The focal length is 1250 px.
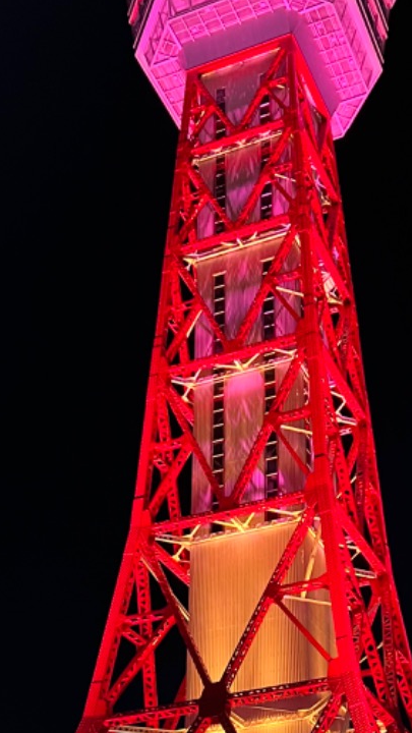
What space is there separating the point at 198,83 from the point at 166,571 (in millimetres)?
18510

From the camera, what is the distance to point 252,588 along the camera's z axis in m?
37.2

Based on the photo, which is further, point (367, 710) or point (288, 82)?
point (288, 82)

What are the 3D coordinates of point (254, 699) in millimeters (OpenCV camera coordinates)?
(1291, 8861, 32748)

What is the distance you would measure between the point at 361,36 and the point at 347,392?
1690 centimetres

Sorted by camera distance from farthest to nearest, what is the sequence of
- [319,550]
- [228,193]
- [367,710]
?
1. [228,193]
2. [319,550]
3. [367,710]

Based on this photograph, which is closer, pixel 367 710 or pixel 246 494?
pixel 367 710

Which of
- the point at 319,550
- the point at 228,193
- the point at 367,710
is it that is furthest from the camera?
the point at 228,193

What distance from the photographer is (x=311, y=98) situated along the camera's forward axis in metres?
48.0

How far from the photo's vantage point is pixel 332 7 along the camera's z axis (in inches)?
1930

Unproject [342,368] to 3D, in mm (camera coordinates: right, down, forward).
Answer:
(4612, 58, 42536)

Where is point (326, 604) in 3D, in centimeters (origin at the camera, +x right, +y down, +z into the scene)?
(360, 711, 3707)

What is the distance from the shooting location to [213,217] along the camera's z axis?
4559 centimetres

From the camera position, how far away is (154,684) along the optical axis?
124 ft

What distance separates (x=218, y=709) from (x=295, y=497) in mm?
6815

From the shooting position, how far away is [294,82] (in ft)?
149

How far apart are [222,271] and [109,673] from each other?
14947 millimetres

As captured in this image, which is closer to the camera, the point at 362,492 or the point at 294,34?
the point at 362,492

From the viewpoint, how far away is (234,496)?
124ft

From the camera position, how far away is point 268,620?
120 ft

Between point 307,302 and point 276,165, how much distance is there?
6.65 metres

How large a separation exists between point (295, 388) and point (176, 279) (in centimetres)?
613

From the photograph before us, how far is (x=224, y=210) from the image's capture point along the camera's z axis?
4567 centimetres
